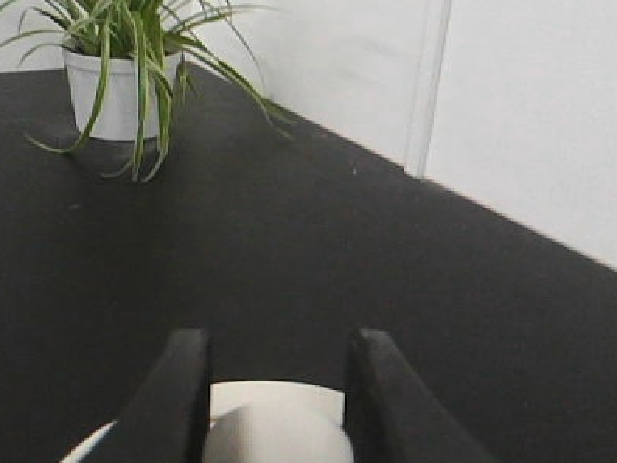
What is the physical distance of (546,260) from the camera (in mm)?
890

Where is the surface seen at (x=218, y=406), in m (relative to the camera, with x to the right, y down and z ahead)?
(-0.025, 0.048, 0.212)

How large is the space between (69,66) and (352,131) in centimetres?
44.8

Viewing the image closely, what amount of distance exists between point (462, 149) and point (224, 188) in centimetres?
32.7

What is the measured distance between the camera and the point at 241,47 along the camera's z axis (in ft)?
4.75

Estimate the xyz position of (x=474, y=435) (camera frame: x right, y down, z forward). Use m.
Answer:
(0.128, 0.158, 0.605)

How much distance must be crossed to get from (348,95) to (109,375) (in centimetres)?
71.6

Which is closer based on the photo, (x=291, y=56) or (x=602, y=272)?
(x=602, y=272)

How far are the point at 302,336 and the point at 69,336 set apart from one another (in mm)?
208

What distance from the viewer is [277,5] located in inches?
52.16

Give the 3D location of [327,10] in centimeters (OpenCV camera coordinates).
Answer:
(3.0, -35.7, 121.7)

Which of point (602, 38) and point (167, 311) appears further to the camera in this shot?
point (602, 38)

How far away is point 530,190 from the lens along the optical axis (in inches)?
37.98

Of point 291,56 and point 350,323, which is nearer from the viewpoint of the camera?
point 350,323

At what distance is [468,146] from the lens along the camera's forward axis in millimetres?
1033

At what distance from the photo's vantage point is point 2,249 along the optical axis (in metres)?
0.80

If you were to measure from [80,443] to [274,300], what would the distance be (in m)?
0.26

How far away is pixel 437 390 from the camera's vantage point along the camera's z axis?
25.78 inches

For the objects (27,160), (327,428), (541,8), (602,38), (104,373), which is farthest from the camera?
(27,160)

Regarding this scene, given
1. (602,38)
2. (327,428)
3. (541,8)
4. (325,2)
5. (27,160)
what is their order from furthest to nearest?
(325,2) → (27,160) → (541,8) → (602,38) → (327,428)

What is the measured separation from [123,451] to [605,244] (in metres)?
0.88

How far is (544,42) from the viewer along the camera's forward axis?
90.2 centimetres

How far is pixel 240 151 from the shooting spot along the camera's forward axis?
1.13 m
